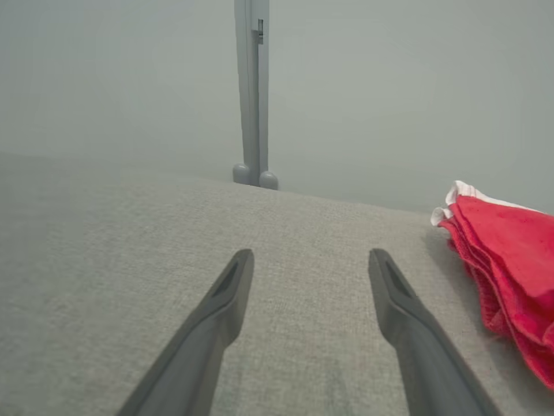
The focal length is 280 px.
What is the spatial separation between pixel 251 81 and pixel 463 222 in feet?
1.545

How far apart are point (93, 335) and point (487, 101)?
22.80 inches

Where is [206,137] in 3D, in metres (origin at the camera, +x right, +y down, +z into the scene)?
(-0.150, -0.150, 0.642)

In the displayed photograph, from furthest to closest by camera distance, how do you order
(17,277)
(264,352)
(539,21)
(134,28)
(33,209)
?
(134,28) > (539,21) > (33,209) > (17,277) > (264,352)

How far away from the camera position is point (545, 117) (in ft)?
1.390

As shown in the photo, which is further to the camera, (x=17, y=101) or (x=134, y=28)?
(x=17, y=101)

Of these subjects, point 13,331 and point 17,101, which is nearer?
point 13,331

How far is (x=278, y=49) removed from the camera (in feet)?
1.637

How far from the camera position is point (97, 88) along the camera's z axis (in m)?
0.644

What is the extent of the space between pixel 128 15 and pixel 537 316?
707 millimetres

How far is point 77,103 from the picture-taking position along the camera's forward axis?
0.676m

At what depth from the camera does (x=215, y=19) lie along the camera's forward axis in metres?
0.517

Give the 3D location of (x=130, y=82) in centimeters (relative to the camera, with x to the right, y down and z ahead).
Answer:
(-29.4, -25.1, 61.8)

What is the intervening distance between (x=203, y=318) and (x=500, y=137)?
0.579 metres

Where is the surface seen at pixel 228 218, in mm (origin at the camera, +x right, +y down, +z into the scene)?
(-42, 10, 255)

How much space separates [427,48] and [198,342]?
1.717 ft

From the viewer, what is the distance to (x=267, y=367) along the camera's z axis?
139 mm

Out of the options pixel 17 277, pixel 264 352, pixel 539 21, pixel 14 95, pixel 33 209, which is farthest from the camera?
pixel 14 95

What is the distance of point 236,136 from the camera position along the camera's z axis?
0.624 meters

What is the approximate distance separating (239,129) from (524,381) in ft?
1.918

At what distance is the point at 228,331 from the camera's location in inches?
3.14

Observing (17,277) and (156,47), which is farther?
(156,47)

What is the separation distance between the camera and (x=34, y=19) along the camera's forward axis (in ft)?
1.954
